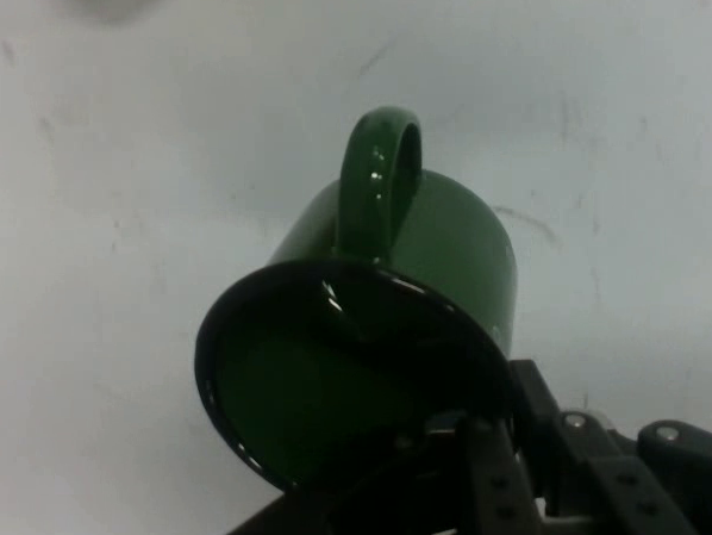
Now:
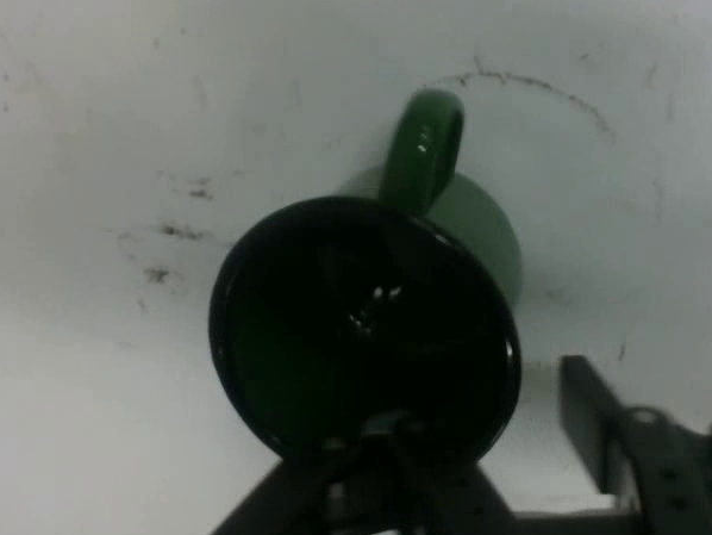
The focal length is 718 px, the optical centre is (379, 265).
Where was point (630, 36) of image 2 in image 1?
[562, 176]
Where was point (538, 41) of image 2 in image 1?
[501, 182]
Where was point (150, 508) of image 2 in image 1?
out of view
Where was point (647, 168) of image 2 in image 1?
[585, 265]
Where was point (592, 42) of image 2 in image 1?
[537, 181]
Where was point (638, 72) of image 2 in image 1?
[571, 199]
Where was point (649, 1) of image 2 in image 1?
[572, 154]
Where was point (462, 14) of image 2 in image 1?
[448, 167]
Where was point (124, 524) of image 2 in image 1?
out of view
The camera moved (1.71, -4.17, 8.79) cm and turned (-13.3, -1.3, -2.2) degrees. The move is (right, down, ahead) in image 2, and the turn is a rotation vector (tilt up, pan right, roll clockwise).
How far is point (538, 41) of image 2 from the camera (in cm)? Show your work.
Same point in image 1: (501, 182)
Lens distortion: small
With the camera's turn undone = (501, 182) rotated by (13.3, 1.3, 2.2) degrees = (532, 10)
Shift in y = 10 - 41 = -31 px
Pixels from centre = 10 - 265 = -255 px
Depth = (focal length · move down - pixels from centre · move ahead) / shift = (718 · (-4.17) - (-255) · 8.79) / (-31) = (-2994.06 - (-2241.45)) / (-31) = -752.61 / (-31) = 24.3 cm
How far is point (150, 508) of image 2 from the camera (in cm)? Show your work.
Same point in image 1: out of view, so can't triangulate
Estimated depth ≈ 36.9 cm
